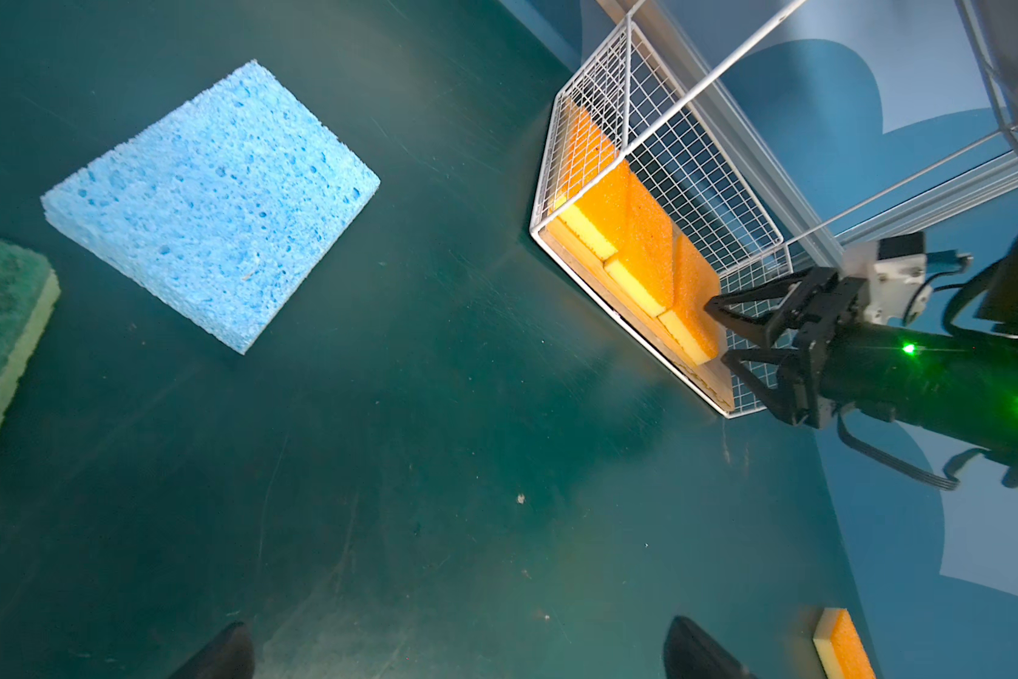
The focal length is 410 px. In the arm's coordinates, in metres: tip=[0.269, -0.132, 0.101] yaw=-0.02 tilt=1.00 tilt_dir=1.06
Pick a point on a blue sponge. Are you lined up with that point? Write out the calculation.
Blue sponge: at (214, 206)
Spot straight below the gripper: (329, 589)
Gap right in the picture ~ -0.067 m
Gap up in the picture ~ 0.135 m
Picture right, in the arm's axes = (cos(yaw), sin(yaw)) = (cos(-0.02), sin(-0.02)) = (1.000, -0.020)
Picture up, in the arm's axes = (-sin(yaw), cos(yaw)) = (0.020, 1.000)
Move = gap right * picture right + gap up * picture up = -0.067 * (1.000, -0.020) + 0.135 * (0.020, 1.000) = (-0.064, 0.136) m
New position = tip + move = (0.269, -0.132) + (-0.064, 0.136) = (0.205, 0.004) m
Length of the move = sqrt((-0.064)**2 + 0.136**2) = 0.150 m
Lined up (within 0.02 m)? 0.150 >= 0.02, so no
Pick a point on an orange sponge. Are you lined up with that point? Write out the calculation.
Orange sponge: at (688, 322)
Spot straight below the gripper: (329, 589)
Gap right in the picture ~ 0.286 m
Gap up in the picture ~ 0.188 m
Picture right, in the arm's axes = (cos(yaw), sin(yaw)) = (cos(-0.02), sin(-0.02)) = (1.000, -0.020)
Picture up, in the arm's axes = (-sin(yaw), cos(yaw)) = (0.020, 1.000)
Move = gap right * picture right + gap up * picture up = 0.286 * (1.000, -0.020) + 0.188 * (0.020, 1.000) = (0.290, 0.182) m
New position = tip + move = (0.269, -0.132) + (0.290, 0.182) = (0.559, 0.050) m
Length of the move = sqrt(0.290**2 + 0.182**2) = 0.342 m
Lined up (within 0.02 m)? 0.342 >= 0.02, so no
